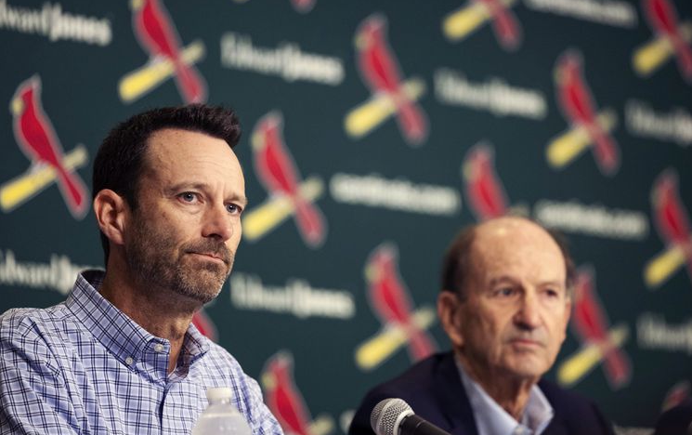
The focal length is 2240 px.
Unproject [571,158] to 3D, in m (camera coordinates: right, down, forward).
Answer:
(0.97, -0.25, 9.64)

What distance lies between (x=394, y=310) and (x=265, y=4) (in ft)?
4.23

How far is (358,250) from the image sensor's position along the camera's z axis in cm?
854

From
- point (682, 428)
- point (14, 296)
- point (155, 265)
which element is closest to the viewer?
point (682, 428)

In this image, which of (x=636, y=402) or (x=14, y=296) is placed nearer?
(x=14, y=296)

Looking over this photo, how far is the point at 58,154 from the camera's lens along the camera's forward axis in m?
7.28

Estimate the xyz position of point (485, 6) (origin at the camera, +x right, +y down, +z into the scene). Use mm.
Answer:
(591, -892, 9500)

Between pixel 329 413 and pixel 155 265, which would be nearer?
pixel 155 265

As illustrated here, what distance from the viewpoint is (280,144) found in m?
8.26

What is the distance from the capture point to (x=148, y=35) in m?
7.75

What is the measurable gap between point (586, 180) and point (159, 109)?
4.64m

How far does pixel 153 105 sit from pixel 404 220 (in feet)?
4.77

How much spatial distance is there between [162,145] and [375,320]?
11.7 feet

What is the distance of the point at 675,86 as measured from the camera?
10.2 m

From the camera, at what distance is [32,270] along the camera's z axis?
7.13 metres

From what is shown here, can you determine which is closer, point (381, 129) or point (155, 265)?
point (155, 265)

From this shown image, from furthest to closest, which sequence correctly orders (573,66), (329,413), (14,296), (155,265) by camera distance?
(573,66) > (329,413) > (14,296) > (155,265)

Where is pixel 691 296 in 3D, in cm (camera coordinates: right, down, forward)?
(153, 35, 993)

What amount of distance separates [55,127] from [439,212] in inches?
84.6

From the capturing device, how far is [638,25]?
10.2 metres

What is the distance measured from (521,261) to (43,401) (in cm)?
289

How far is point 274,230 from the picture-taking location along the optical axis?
816 centimetres

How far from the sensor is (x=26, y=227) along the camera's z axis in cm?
716
